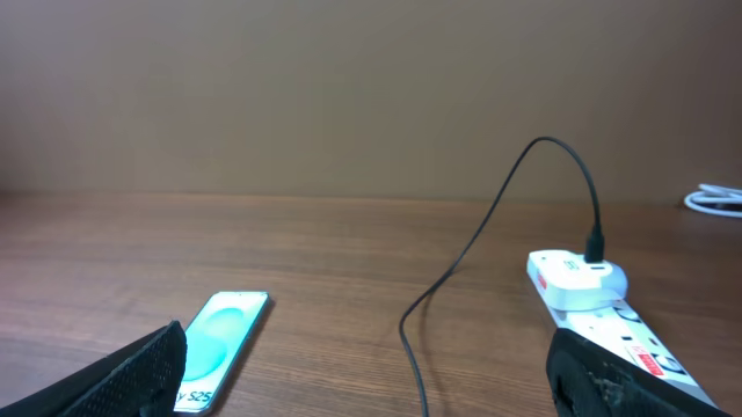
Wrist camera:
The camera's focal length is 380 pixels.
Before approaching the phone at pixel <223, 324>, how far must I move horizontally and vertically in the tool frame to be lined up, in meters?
0.147 m to the left, 0.194 m down

